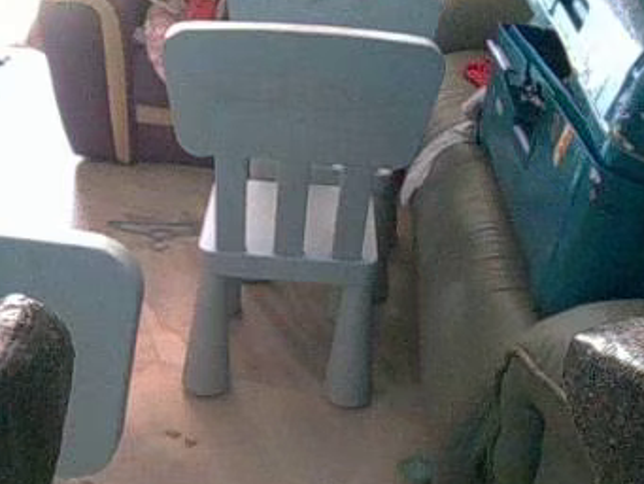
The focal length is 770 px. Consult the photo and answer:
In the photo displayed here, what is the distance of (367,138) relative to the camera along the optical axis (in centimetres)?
110.6

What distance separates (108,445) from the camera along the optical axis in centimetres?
55.7

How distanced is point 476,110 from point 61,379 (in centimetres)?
125.4

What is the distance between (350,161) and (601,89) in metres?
0.442

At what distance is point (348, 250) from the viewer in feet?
4.003

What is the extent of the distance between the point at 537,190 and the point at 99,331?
1.785 ft

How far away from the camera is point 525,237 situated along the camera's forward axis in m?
0.895

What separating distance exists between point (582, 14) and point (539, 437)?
467 millimetres

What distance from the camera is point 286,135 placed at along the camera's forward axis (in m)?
1.100

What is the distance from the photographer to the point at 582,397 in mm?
100

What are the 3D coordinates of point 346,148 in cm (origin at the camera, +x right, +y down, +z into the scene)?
(3.3, -13.3, 111.4)

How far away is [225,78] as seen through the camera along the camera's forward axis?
1047mm

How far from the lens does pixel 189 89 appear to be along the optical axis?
1054mm

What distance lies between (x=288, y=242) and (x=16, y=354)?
3.715ft

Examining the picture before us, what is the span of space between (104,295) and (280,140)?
0.620 m

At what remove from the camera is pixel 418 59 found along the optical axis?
103.9 cm

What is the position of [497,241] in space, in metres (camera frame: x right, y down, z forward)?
(0.217, -0.001, 0.980)

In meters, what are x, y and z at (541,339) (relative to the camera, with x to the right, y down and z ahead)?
(0.182, 0.082, 0.656)
